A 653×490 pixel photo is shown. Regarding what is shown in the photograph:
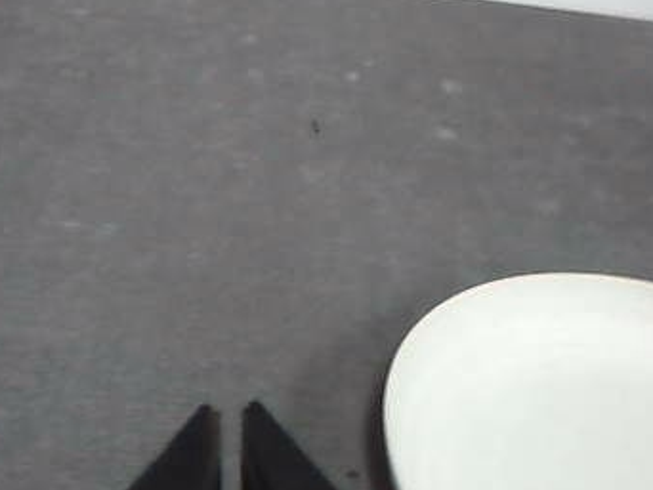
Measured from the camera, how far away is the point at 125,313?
32.0 centimetres

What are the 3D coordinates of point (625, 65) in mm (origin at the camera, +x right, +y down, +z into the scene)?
(214, -130, 653)

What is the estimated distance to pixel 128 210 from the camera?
1.243 ft

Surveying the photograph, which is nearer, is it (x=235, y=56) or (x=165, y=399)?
(x=165, y=399)

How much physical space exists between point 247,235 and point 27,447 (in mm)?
148

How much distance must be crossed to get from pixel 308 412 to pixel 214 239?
0.343 feet

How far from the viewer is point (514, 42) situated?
25.80 inches

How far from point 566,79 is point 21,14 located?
1.204 ft

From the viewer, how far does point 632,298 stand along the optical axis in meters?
0.35

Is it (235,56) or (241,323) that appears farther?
(235,56)

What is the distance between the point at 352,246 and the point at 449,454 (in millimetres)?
123

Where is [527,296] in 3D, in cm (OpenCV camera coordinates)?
(7.6, 1.9, 34.1)

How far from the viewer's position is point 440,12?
27.17 inches

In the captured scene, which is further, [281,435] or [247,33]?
[247,33]

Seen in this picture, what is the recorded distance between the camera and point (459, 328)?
320mm

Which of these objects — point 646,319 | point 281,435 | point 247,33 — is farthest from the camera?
point 247,33

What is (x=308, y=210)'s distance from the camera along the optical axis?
16.05 inches

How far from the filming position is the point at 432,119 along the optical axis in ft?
1.70

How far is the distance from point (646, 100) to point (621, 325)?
29.4 centimetres

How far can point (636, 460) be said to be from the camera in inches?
12.28

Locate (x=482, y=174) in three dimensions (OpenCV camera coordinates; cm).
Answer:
(8.2, -3.8, 47.1)

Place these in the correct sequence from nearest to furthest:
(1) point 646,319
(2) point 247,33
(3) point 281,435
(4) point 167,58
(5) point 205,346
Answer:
(3) point 281,435, (5) point 205,346, (1) point 646,319, (4) point 167,58, (2) point 247,33

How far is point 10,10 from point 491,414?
413mm
